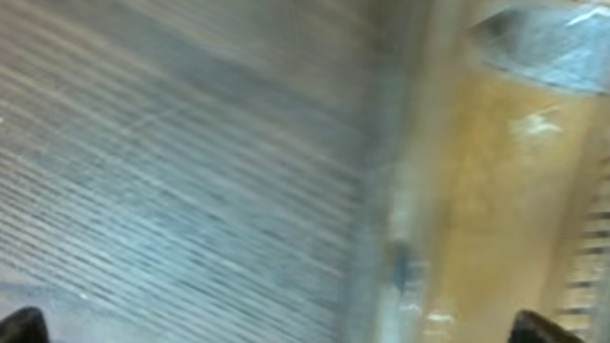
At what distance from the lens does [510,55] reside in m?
0.142

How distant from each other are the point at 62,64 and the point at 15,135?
0.027m

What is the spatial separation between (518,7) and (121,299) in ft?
0.457

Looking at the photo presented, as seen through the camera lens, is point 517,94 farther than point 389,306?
No

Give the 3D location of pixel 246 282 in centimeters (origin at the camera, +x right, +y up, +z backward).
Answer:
(-1.7, -3.2, -17.2)

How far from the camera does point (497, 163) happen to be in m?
0.153

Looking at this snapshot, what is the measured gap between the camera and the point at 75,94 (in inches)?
5.98

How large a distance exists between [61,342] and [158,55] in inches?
4.00

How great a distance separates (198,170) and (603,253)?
4.45 inches

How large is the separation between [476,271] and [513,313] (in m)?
0.018

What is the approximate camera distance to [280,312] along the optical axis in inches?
6.88

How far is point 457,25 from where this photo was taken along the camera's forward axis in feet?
0.460

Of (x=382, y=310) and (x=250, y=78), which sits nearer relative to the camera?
(x=250, y=78)

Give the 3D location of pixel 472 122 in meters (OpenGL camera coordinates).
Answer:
(0.043, 0.013, -0.149)

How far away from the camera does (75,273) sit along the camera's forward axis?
17.4cm

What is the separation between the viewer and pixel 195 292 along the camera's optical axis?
17.4 centimetres

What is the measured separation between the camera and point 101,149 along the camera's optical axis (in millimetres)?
158

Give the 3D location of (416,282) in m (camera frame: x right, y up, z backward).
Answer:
(0.032, -0.031, -0.168)

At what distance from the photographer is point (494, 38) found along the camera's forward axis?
14.1 cm

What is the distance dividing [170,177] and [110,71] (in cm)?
3.3
